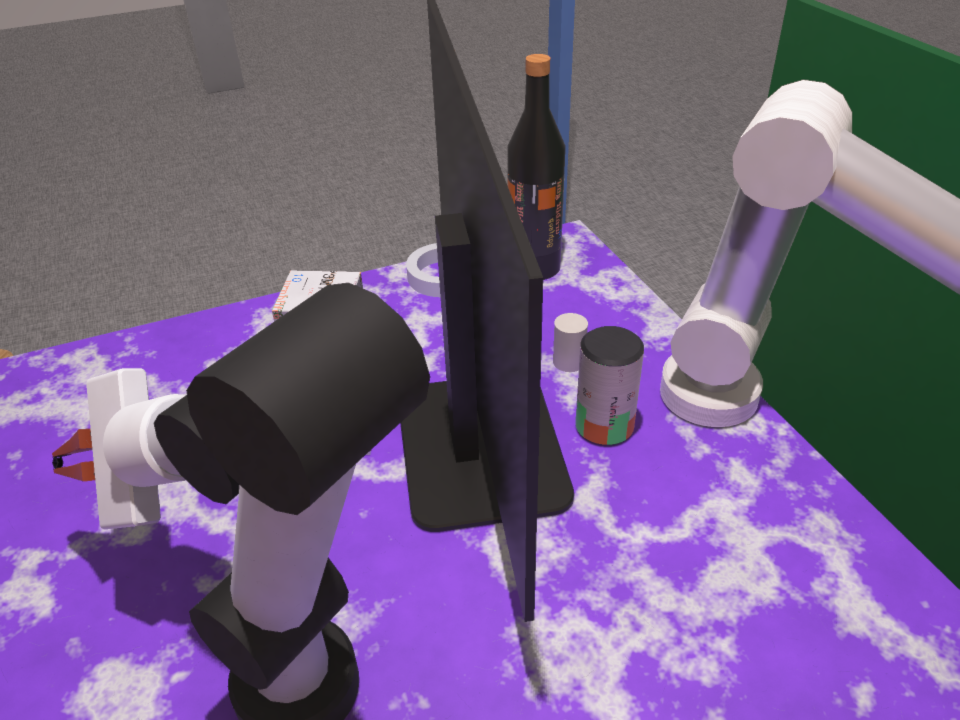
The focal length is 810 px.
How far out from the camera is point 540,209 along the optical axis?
1.082 m

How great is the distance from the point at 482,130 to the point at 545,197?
49.0 centimetres

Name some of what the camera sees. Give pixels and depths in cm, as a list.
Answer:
- monitor [483,349]: 71.5 cm
- can [608,384]: 84.0 cm

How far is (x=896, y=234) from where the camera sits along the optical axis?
0.702 meters

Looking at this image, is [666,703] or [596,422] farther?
[596,422]

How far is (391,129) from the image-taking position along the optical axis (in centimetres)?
329.1

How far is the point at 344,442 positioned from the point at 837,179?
0.540m

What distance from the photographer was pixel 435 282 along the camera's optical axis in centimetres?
111.6

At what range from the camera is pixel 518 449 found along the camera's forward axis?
1.861 feet

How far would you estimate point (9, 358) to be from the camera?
1051mm

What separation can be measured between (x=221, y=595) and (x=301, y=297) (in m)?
0.316

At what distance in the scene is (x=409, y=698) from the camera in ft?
2.234

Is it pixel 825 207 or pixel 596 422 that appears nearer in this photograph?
pixel 825 207

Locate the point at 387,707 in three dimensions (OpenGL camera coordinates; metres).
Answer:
(-0.077, -0.289, -0.675)

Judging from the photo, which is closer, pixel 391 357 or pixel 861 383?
pixel 391 357

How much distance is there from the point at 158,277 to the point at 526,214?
1754 millimetres

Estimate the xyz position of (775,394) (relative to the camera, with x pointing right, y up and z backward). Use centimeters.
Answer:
(54.0, -6.3, -148.6)

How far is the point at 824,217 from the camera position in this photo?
1.252m
